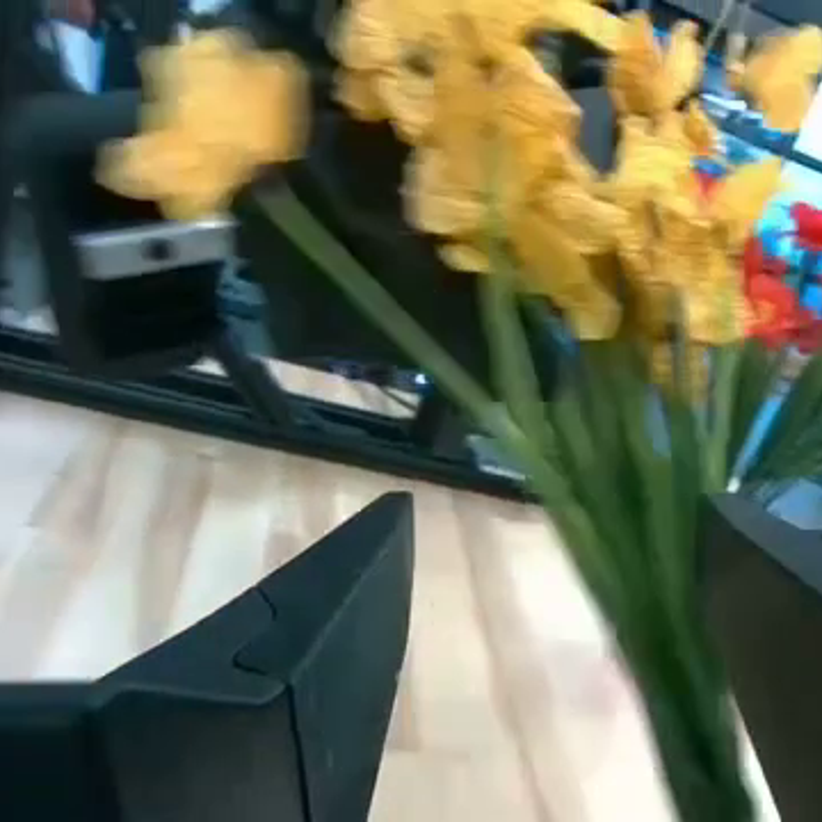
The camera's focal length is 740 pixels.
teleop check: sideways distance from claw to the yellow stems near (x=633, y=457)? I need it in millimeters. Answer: Lining my fingers up with the yellow stems near (x=633, y=457) takes a sideways move of 13 mm right.
